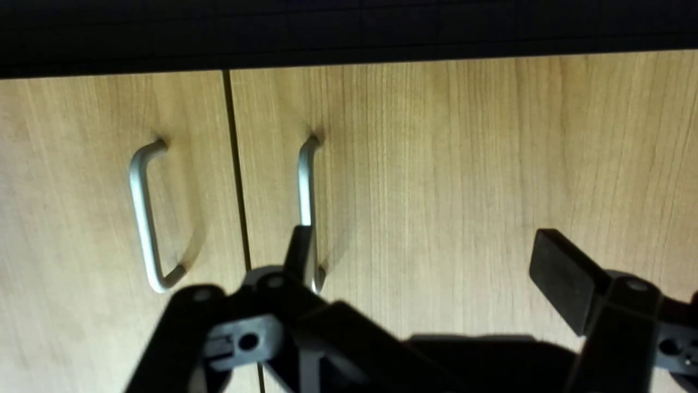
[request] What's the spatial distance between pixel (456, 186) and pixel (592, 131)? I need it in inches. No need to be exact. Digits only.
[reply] 3
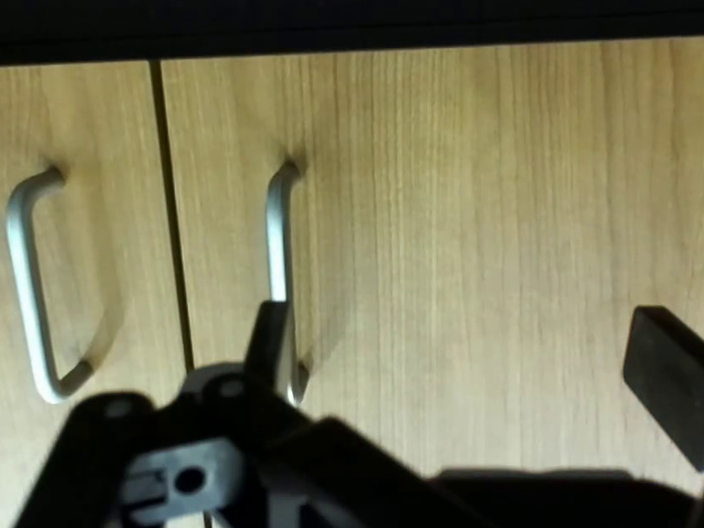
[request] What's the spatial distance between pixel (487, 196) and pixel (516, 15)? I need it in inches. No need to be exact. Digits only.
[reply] 13
